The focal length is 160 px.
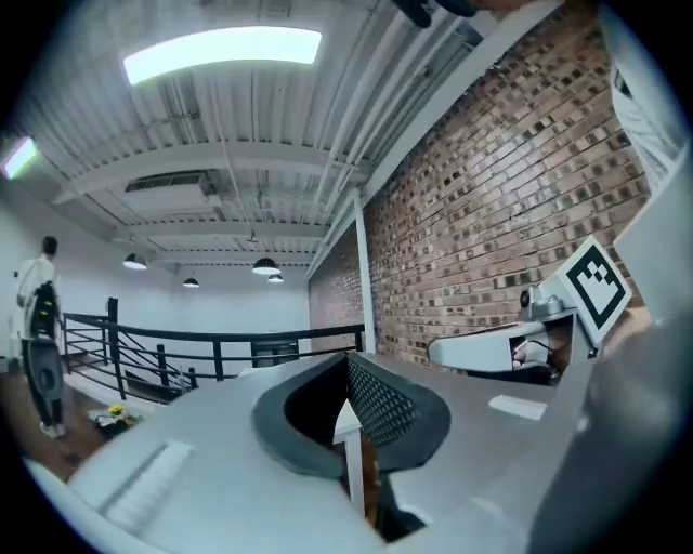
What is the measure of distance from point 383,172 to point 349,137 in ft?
2.039

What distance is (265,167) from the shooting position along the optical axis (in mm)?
1514

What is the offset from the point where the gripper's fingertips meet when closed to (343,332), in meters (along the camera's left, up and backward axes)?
(0.029, -0.576, -1.545)

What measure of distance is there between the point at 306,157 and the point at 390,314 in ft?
6.266

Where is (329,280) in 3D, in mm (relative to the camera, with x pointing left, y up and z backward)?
(358, -174, -3616)

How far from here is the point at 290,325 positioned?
5969mm

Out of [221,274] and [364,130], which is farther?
[221,274]

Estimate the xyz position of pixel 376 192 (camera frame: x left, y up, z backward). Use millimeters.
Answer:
(-341, 907, -1700)

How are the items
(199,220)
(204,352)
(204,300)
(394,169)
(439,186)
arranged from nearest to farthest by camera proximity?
(439,186) → (394,169) → (199,220) → (204,352) → (204,300)

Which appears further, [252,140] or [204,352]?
[204,352]

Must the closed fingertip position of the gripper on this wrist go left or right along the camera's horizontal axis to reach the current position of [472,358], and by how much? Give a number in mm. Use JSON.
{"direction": "right", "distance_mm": 88}

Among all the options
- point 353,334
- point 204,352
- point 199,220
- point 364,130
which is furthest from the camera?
point 204,352

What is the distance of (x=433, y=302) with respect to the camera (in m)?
1.014

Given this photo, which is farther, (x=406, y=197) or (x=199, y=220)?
(x=199, y=220)

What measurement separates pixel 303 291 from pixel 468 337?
665.2 centimetres

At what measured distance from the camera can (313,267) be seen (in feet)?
17.055

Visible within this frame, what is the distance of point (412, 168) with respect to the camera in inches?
45.70

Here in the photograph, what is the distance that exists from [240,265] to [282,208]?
4.275 m

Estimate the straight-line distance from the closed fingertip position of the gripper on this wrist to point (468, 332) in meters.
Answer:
0.970

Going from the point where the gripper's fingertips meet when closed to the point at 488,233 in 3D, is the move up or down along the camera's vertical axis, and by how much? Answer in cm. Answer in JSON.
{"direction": "up", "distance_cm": 25.6}

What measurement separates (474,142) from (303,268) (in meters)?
6.391

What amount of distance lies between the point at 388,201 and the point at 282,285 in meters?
5.634

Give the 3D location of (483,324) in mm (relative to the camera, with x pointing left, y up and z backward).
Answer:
(-714, -266, -680)

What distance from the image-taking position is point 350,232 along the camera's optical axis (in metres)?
2.453

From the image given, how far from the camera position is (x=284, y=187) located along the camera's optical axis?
228.6cm

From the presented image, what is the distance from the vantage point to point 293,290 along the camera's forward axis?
6.317 meters

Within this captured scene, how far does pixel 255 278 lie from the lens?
230.72 inches
